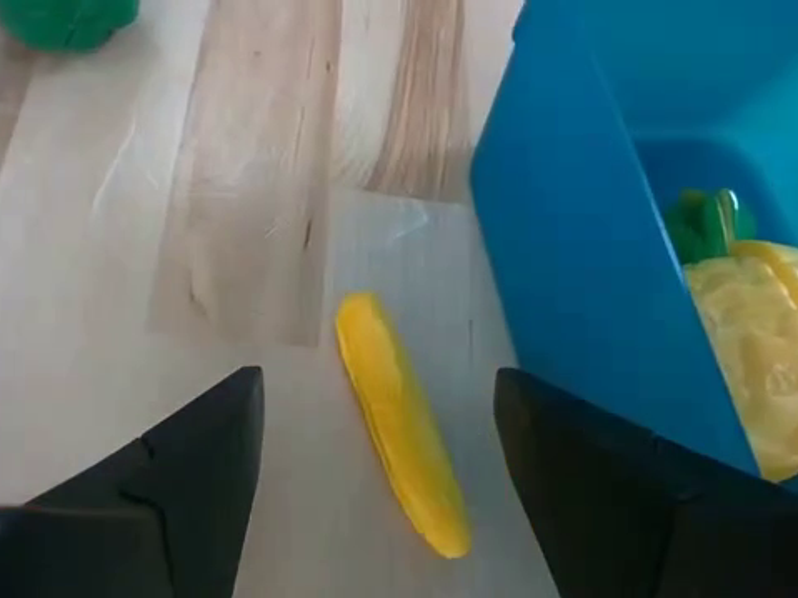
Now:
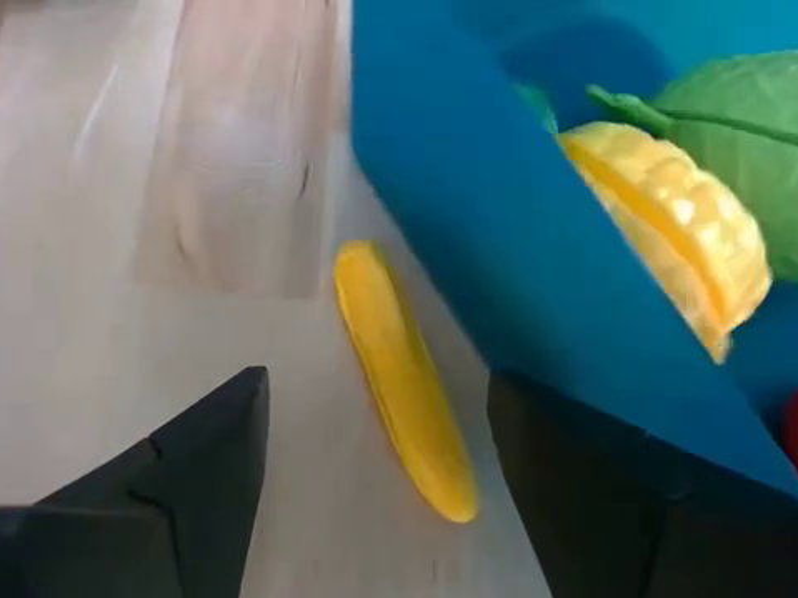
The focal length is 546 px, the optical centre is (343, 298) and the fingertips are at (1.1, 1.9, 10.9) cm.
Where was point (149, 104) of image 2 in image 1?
[163, 163]
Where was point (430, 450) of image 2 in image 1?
[426, 491]
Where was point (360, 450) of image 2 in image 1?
[358, 492]
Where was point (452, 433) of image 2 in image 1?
[447, 478]
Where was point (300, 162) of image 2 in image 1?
[303, 218]
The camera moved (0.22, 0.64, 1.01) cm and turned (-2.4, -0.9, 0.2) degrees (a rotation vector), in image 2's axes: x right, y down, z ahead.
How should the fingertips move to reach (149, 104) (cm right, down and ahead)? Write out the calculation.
Match in image 1: (163, 163)
Lens distortion: small
With the camera's turn undone = (163, 163) rotated by (2.4, 0.9, -0.2) degrees = (170, 140)
Parallax in y = 140 - 104 = 36 px
Pixels from centre = 140 - 298 = -158 px
Depth = (focal length × move down - pixels from centre × move ahead) / parallax = (546 × 0.64 - (-158) × 1.01) / 36 = (349.44 - (-159.58)) / 36 = 509.02 / 36 = 14.1 cm
Right of the camera = (x - centre x) × depth / focal length = (149 - 343) × 14.1 / 546 = -5.0 cm
Down from the camera = (y - centre y) × depth / focal length = (104 - 298) × 14.1 / 546 = -5.0 cm
Offset = (right, down, depth) - fingertips = (-5.0, -5.0, 14.1) - (1.1, 1.9, 10.9) = (-6.1, -6.9, 3.2) cm
Would closing now pinch that exact spot? no
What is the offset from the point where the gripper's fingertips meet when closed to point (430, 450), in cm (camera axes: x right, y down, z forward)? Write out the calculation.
Match in image 1: (426, 491)
Lens distortion: small
With the camera's turn undone = (426, 491) rotated by (2.4, 0.9, -0.2) degrees = (434, 466)
Parallax in y = 466 - 450 = 16 px
Pixels from centre = 466 - 298 = 168 px
Depth = (focal length × move down - pixels from centre × move ahead) / parallax = (546 × 0.64 - 168 × 1.01) / 16 = (349.44 - 169.68) / 16 = 179.76 / 16 = 11.2 cm
Right of the camera = (x - centre x) × depth / focal length = (430 - 343) × 11.2 / 546 = 1.8 cm
Down from the camera = (y - centre y) × depth / focal length = (450 - 298) × 11.2 / 546 = 3.1 cm
Offset = (right, down, depth) - fingertips = (1.8, 3.1, 11.2) - (1.1, 1.9, 10.9) = (0.7, 1.2, 0.3) cm
Would closing now pinch that exact spot? maybe
